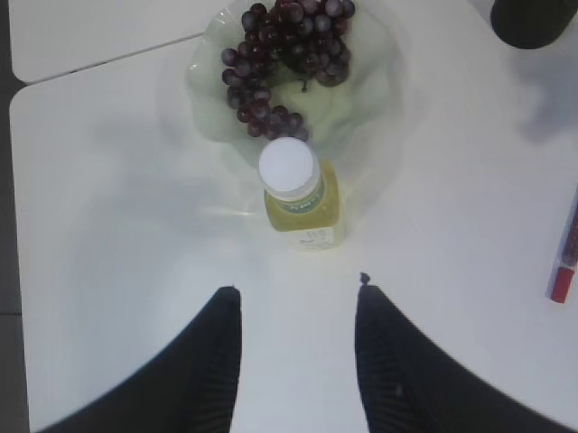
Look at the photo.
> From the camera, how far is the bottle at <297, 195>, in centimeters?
That's 29.5 cm.
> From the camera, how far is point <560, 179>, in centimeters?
That's 45.5 cm.
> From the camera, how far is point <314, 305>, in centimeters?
That's 46.4 cm.
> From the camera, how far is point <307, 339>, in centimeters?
That's 45.8 cm.
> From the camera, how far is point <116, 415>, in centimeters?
That's 6.5 cm.
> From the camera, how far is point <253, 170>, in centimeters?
That's 51.2 cm.
